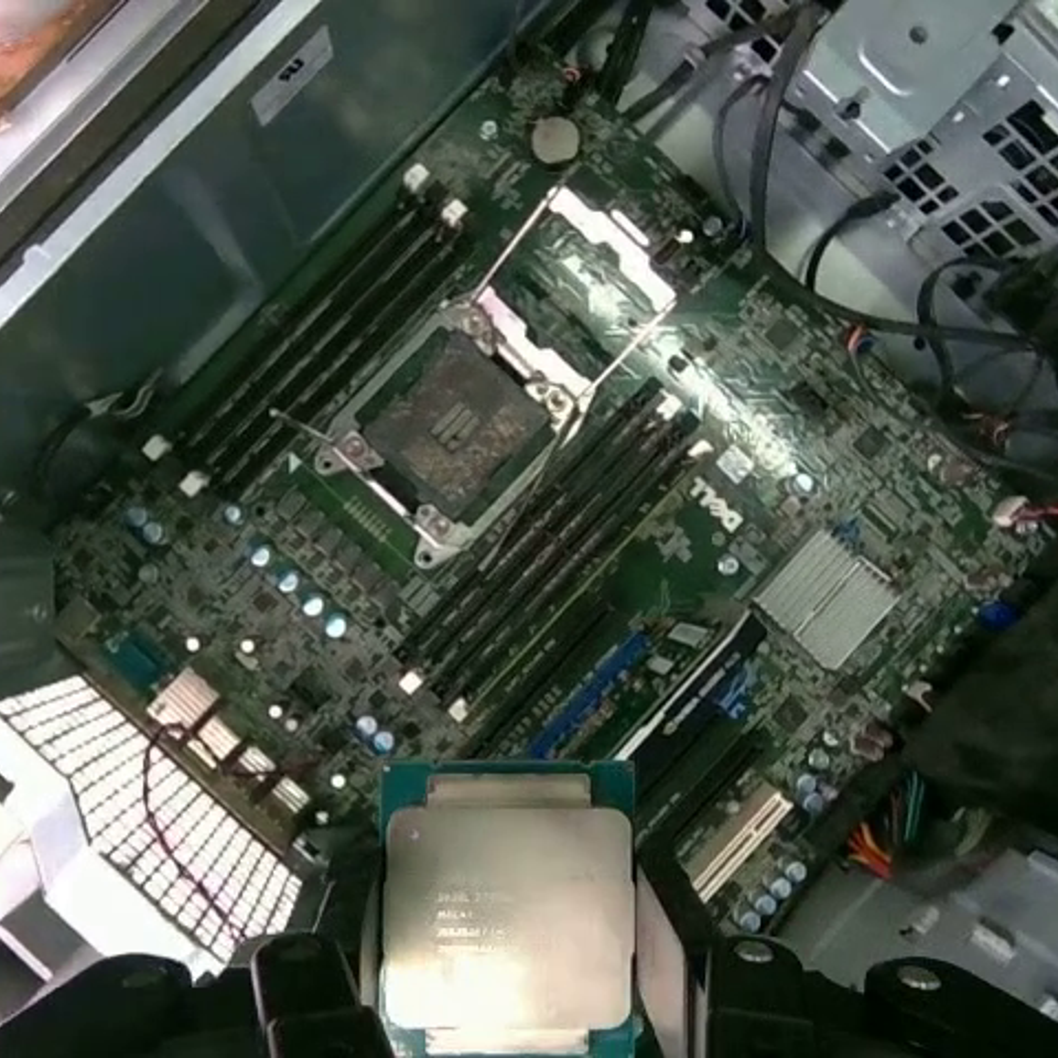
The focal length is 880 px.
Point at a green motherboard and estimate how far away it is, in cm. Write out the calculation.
Position in the image: (527, 486)
Opposite edges: (281, 852), (801, 309)
Size in pixels = sqrt((801 - 281)^2 + (852 - 309)^2) = 752 px
Physical size ≈ 30.1 cm
Distance = focal length * physical size / size in pixels = 880 * 30.1 / 752 = 35.2 cm
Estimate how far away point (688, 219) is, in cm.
36.3
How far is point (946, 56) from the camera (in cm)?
28.4
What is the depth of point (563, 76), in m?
0.36
